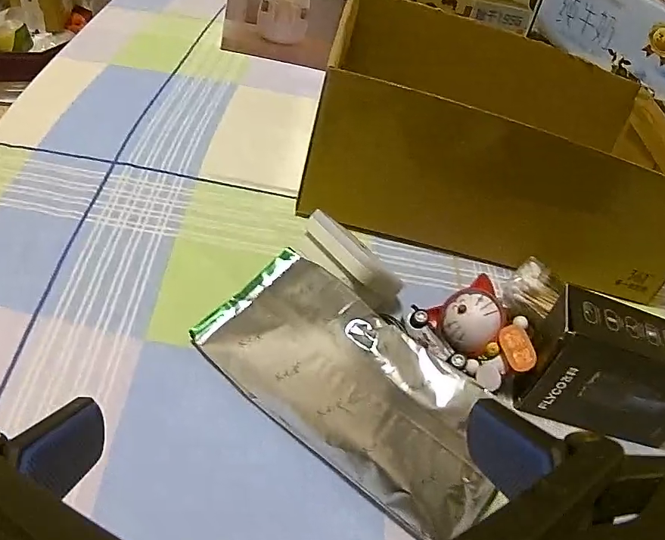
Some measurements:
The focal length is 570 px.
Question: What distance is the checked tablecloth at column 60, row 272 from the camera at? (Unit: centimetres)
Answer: Estimated at 34.3 cm.

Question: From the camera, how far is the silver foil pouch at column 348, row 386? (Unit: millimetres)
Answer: Estimated at 286 mm.

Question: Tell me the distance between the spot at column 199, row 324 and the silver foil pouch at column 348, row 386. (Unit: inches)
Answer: That's roughly 4.0 in.

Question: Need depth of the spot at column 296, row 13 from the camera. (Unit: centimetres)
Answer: It's 58.6 cm away.

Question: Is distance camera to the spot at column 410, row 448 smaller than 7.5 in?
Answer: no

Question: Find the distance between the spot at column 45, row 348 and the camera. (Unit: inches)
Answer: The spot at column 45, row 348 sits about 11.8 in away.

